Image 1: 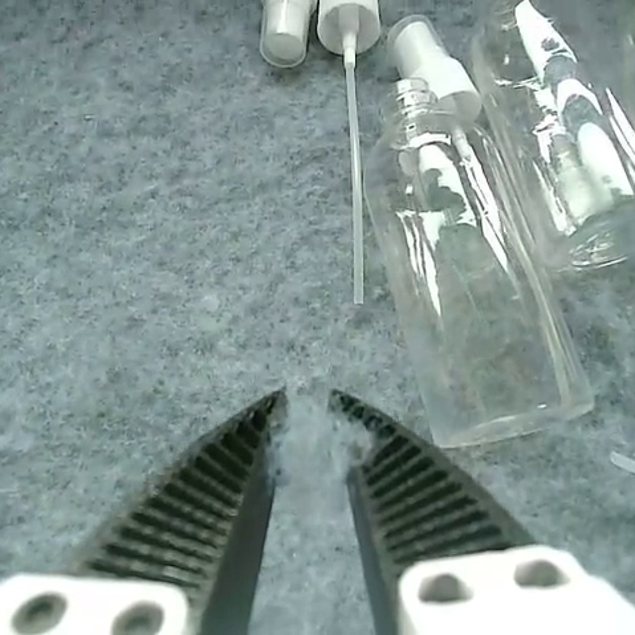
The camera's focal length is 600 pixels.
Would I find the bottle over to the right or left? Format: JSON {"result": "right"}
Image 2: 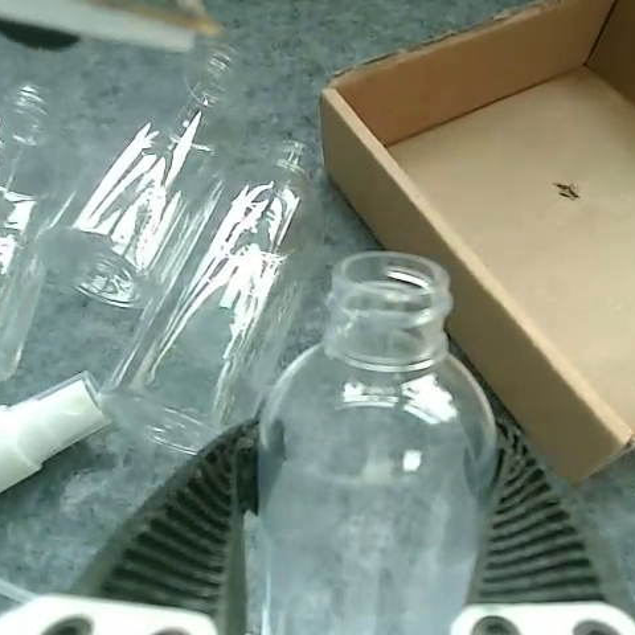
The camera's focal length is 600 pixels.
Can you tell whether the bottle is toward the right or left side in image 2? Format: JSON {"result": "left"}
